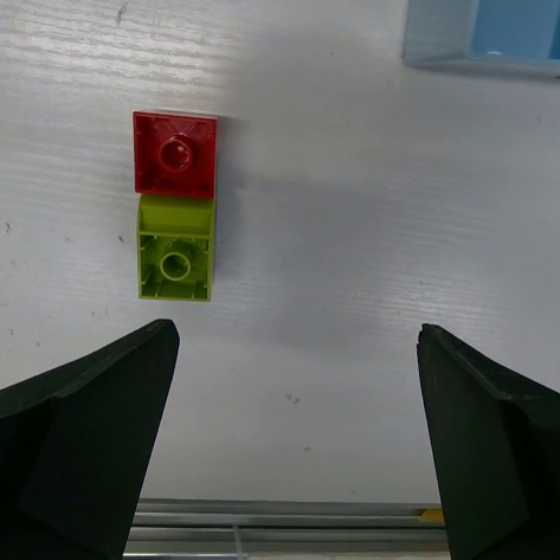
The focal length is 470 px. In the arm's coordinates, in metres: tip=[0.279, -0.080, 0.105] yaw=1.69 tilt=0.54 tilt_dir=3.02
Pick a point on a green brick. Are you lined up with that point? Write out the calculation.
Green brick: at (174, 225)
Going straight down, the gripper lands at: (272, 246)
Error right in the image ≈ -0.043 m
Error up in the image ≈ 0.019 m
Image right, in the arm's axes = (cos(yaw), sin(yaw)) = (cos(1.69), sin(1.69)) = (-0.119, 0.993)
Image up, in the arm's axes = (-sin(yaw), cos(yaw)) = (-0.993, -0.119)
Move = error right · image right + error up · image up = -0.043 · (-0.119, 0.993) + 0.019 · (-0.993, -0.119) = (-0.014, -0.045) m
Goal = tip + move = (0.279, -0.080) + (-0.014, -0.045) = (0.265, -0.125) m
Length of the move = √((-0.014)² + (-0.045)²) = 0.047 m
Lined up (within 0.02 m)? 0.047 ≥ 0.02, so no
